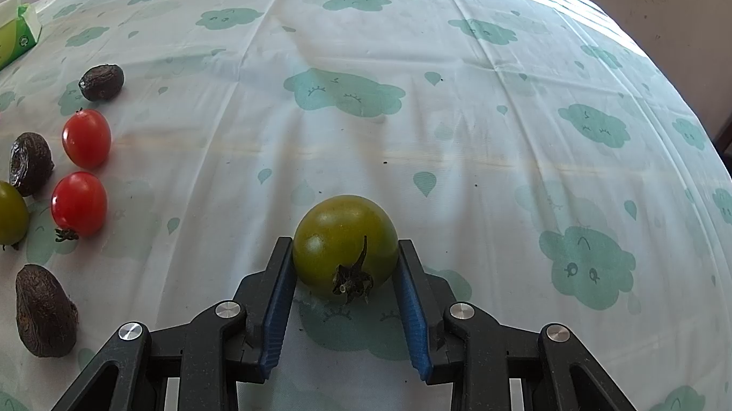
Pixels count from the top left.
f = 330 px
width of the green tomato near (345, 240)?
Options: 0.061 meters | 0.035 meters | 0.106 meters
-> 0.035 meters
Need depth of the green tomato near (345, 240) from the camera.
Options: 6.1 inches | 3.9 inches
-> 3.9 inches
